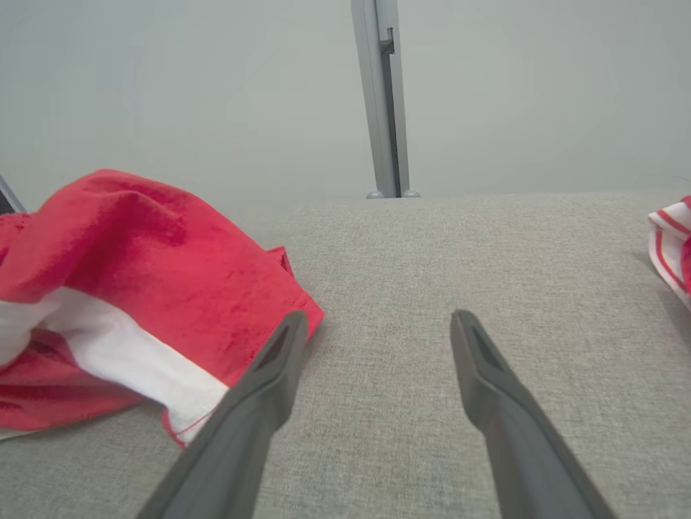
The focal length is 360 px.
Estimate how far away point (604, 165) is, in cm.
57.4
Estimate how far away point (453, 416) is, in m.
0.15
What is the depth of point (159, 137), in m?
0.72
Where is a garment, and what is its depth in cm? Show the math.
Position in the image: (98, 287)
Edge pixels: (114, 411), (120, 172)
Size in the image = √((120 - 114)² + (411 - 172)²) = 239 px
Physical size ≈ 12.0 cm
Distance = focal length · physical size / size in the image = 360 · 12.0 / 239 = 18.1 cm
